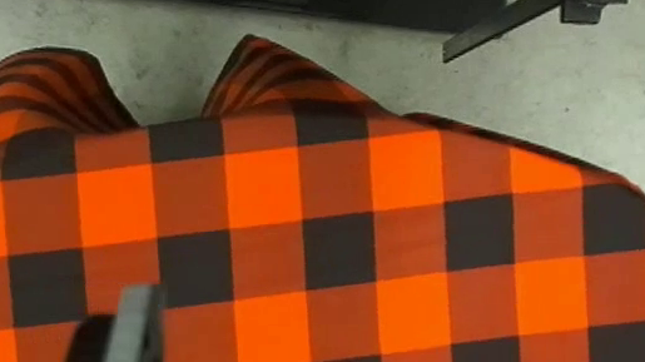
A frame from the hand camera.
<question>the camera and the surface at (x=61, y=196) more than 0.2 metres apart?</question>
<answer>Yes.</answer>
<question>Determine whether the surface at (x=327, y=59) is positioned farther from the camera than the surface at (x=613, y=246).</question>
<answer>Yes.</answer>
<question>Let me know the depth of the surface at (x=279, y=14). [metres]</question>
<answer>Approx. 1.29 metres.</answer>
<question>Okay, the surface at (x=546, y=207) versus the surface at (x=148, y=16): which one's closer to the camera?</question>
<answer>The surface at (x=546, y=207).</answer>
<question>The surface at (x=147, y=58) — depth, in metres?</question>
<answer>Approx. 1.25 metres.</answer>
